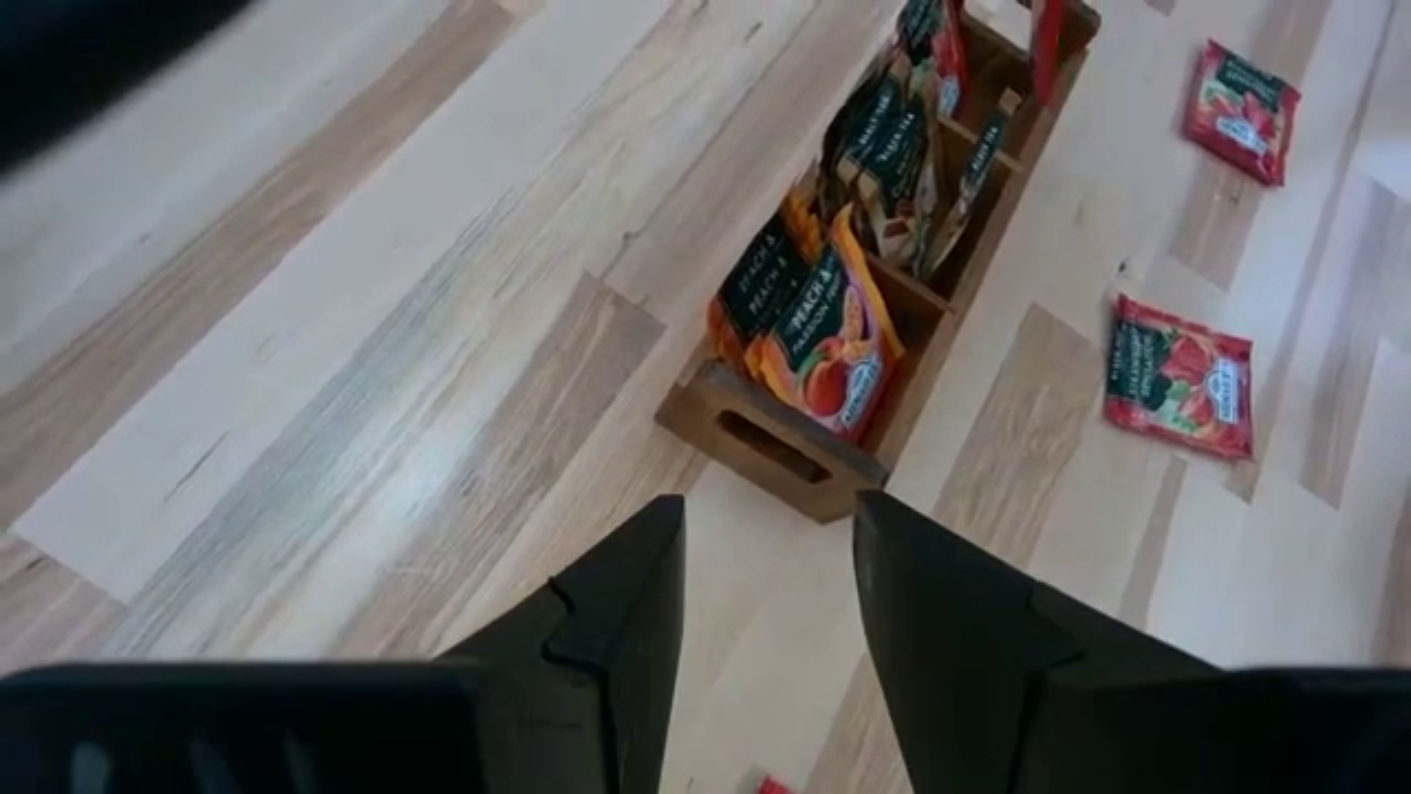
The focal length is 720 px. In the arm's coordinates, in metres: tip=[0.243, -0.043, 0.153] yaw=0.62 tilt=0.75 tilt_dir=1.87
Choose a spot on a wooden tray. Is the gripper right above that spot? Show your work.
Wooden tray: pixel (722, 411)
Spot straight below the gripper: (616, 607)
Gap right in the picture: about 0.025 m
Gap up in the picture: about 0.059 m
Picture right, in the arm's axes = (cos(yaw), sin(yaw)) = (cos(0.62), sin(0.62)) = (0.814, 0.581)
Picture up, in the arm's axes = (-sin(yaw), cos(yaw)) = (-0.581, 0.814)
Move = gap right * picture right + gap up * picture up = 0.025 * (0.814, 0.581) + 0.059 * (-0.581, 0.814) = (-0.014, 0.063) m
Goal = tip + move = (0.243, -0.043) + (-0.014, 0.063) = (0.229, 0.020) m
Distance to move = sqrt((-0.014)^2 + 0.063^2) = 0.065 m
Lined up (within 0.02 m)? 0.065 >= 0.02, so no
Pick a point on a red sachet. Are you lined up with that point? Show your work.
Red sachet: pixel (1178, 365)
Spot straight below the gripper: (616, 607)
Gap right in the picture: about 0.257 m
Gap up in the picture: about 0.112 m
Picture right, in the arm's axes = (cos(yaw), sin(yaw)) = (cos(0.62), sin(0.62)) = (0.814, 0.581)
Picture up, in the arm's axes = (-sin(yaw), cos(yaw)) = (-0.581, 0.814)
Move = gap right * picture right + gap up * picture up = 0.257 * (0.814, 0.581) + 0.112 * (-0.581, 0.814) = (0.144, 0.240) m
Goal = tip + move = (0.243, -0.043) + (0.144, 0.240) = (0.387, 0.197) m
Distance to move = sqrt(0.144^2 + 0.240^2) = 0.280 m
Lined up (within 0.02 m)? 0.280 >= 0.02, so no
